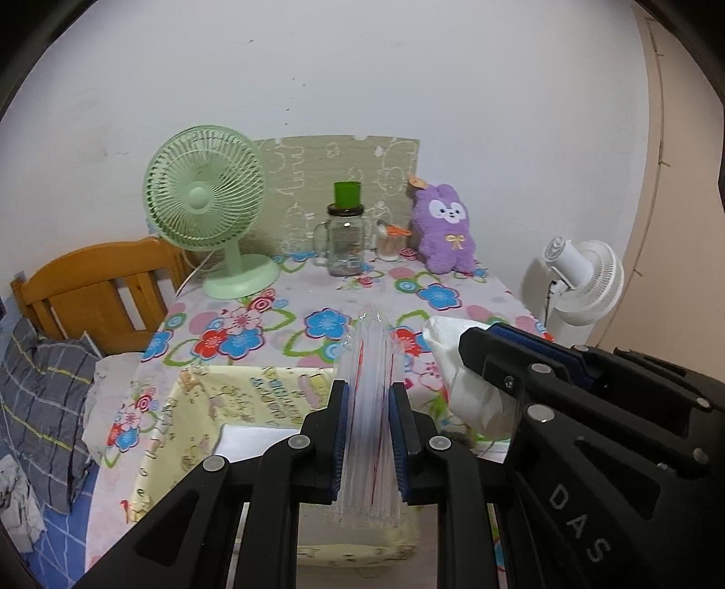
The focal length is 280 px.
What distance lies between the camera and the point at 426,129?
0.54 metres

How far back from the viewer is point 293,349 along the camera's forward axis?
39.5 centimetres

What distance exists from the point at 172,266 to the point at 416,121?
68.4 centimetres

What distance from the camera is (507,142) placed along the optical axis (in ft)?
1.88

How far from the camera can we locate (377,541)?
189mm

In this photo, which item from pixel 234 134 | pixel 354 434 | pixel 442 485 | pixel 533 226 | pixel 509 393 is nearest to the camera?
pixel 442 485

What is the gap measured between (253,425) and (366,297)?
0.31 meters

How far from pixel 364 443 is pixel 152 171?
0.47 m

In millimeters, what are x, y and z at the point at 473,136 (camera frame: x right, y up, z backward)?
(274, 456, -558)

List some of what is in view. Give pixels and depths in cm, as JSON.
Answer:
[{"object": "white pack", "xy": [458, 363], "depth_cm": 13.5}, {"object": "yellow patterned fabric box", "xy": [254, 394], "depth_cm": 24.4}]

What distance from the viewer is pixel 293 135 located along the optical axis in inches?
19.88

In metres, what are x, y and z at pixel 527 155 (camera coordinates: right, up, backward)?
(0.462, 0.459, -0.598)

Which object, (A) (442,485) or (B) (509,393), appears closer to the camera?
(A) (442,485)

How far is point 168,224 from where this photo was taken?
354 mm

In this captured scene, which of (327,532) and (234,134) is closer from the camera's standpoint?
(327,532)

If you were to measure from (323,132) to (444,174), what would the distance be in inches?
12.28

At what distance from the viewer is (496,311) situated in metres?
0.49

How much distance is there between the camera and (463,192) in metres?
0.65
